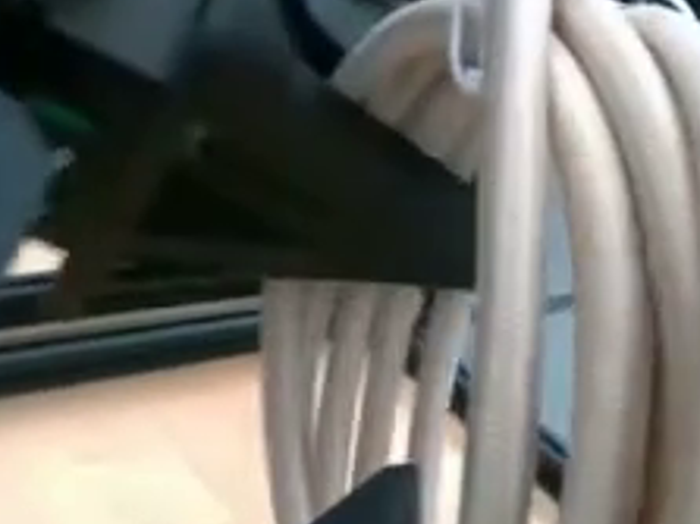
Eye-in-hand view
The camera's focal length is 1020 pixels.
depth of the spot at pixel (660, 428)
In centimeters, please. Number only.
8.4
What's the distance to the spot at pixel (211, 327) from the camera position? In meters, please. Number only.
0.545
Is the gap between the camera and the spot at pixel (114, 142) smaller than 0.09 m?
no
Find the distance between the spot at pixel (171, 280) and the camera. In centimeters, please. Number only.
16.7
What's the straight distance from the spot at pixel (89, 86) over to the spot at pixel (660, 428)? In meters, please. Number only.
0.084
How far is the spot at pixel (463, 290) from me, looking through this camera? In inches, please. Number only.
6.9
